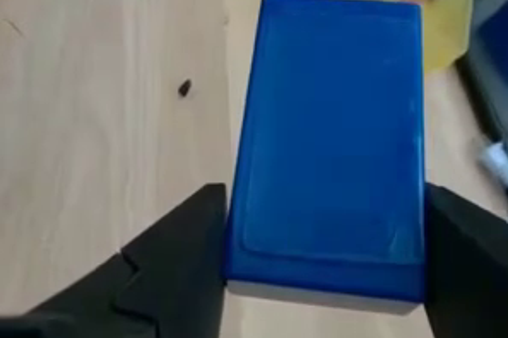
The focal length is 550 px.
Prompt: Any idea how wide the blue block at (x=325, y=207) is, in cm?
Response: In reality, the blue block at (x=325, y=207) is 3.3 cm wide.

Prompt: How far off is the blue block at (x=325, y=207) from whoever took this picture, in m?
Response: Looking through the camera, the blue block at (x=325, y=207) is about 0.095 m away.

